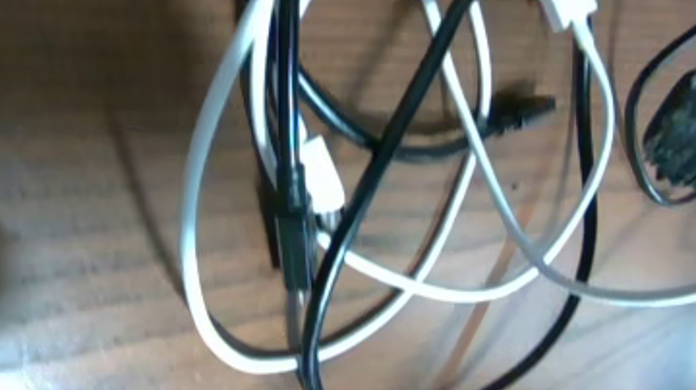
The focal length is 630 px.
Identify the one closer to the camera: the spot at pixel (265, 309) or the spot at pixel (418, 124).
the spot at pixel (265, 309)
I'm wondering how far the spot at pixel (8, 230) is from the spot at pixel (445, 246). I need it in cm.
13.2 cm
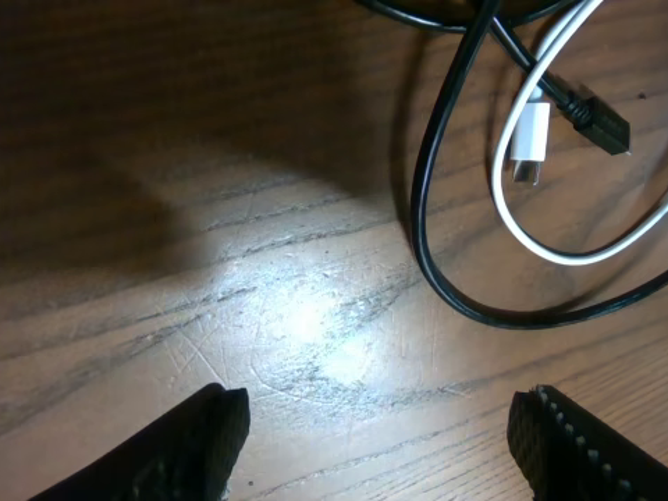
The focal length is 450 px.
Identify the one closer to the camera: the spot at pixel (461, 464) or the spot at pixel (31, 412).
the spot at pixel (31, 412)
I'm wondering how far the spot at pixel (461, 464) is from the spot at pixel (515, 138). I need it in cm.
13.1 cm
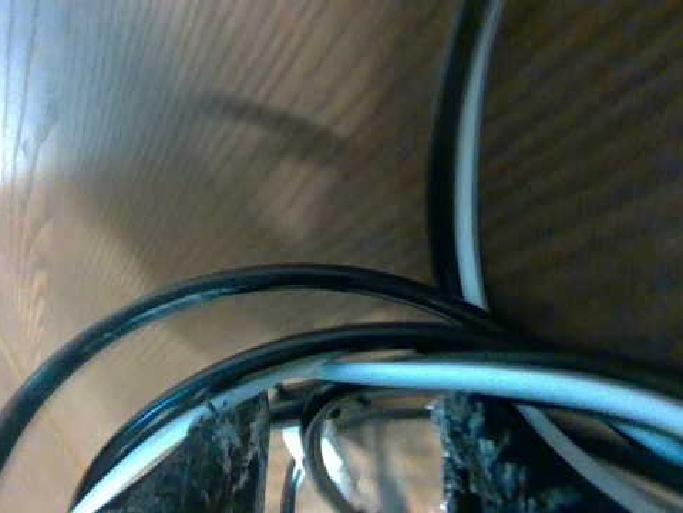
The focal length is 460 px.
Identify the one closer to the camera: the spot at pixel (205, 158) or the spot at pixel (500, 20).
the spot at pixel (500, 20)
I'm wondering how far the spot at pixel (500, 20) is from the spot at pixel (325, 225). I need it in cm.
5.5 cm
